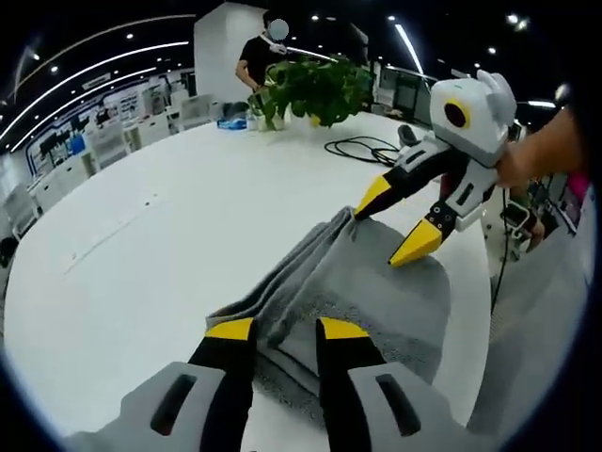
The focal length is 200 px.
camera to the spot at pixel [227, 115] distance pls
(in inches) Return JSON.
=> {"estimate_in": 28}
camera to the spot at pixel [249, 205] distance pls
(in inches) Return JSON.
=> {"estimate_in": 13}
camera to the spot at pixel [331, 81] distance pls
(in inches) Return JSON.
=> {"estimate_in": 18}
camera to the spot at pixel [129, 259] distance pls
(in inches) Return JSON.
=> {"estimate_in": 9}
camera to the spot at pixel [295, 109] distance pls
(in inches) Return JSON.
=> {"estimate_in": 20}
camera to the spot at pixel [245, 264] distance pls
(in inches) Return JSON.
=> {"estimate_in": 9}
